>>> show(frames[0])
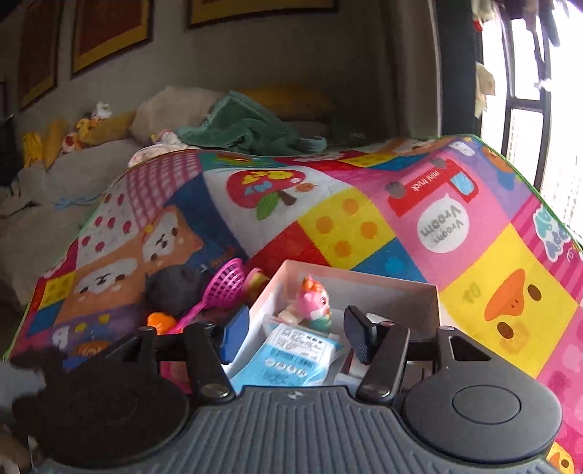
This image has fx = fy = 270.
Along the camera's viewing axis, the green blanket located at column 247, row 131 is 82 cm out.
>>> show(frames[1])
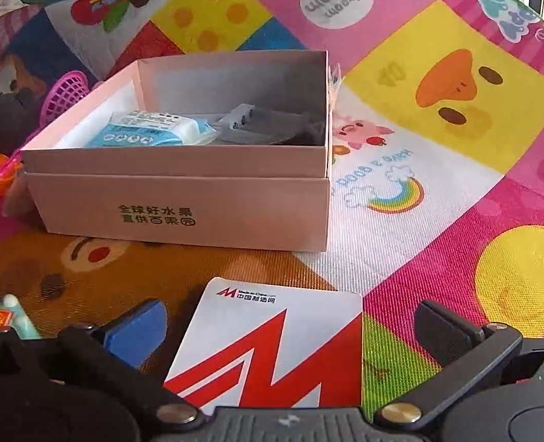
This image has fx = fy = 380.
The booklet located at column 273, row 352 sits 14 cm from the camera.
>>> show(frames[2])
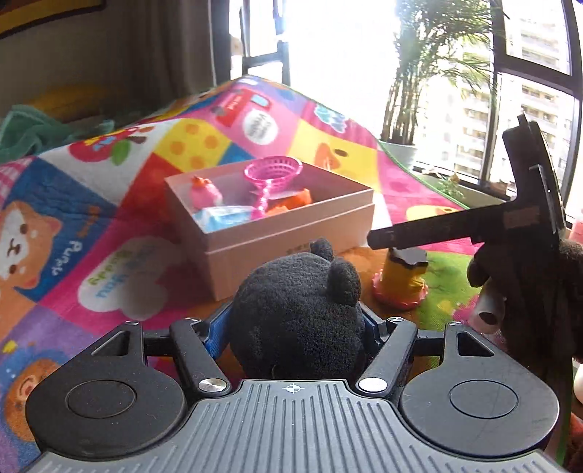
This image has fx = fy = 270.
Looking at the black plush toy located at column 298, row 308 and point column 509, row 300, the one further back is point column 509, row 300.
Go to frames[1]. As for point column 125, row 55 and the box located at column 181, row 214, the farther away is point column 125, row 55.
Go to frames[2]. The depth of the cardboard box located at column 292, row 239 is 25 cm.
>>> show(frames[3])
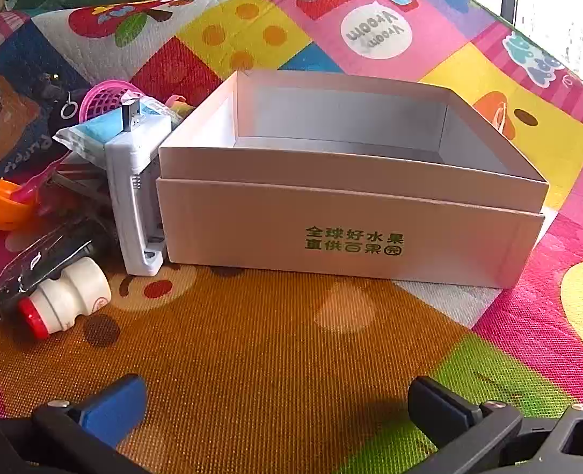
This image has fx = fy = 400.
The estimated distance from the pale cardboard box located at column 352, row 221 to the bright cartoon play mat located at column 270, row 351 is 7 cm.
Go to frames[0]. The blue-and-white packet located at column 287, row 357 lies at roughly 24 cm from the camera.
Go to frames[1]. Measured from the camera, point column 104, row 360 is 8 cm away.
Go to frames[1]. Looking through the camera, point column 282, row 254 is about 22 cm away.
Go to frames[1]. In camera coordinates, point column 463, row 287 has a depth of 19 cm.
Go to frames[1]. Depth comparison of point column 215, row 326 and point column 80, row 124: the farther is point column 80, row 124.
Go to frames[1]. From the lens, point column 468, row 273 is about 20 cm away.
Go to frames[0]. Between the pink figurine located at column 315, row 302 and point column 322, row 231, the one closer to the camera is the pink figurine located at column 315, row 302.
